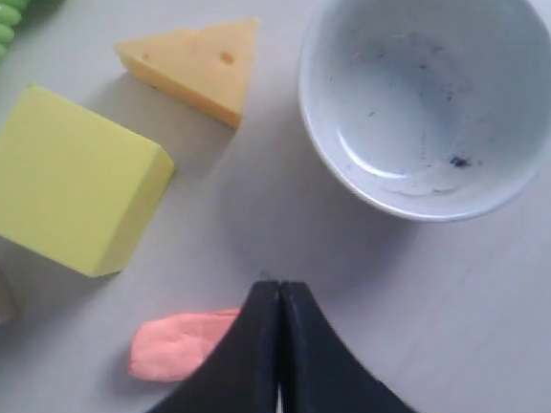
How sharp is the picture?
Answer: Rather soft and slightly blurry.
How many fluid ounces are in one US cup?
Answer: 8 fluid ounces
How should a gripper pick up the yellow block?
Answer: Close the jaws on two opposite sides of the block and lift it straight up.
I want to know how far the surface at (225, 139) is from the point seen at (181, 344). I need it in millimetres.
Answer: 111
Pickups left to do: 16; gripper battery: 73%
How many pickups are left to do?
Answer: There are 16 pickups left to do.
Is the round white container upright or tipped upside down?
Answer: It is upright, with its open side facing up.
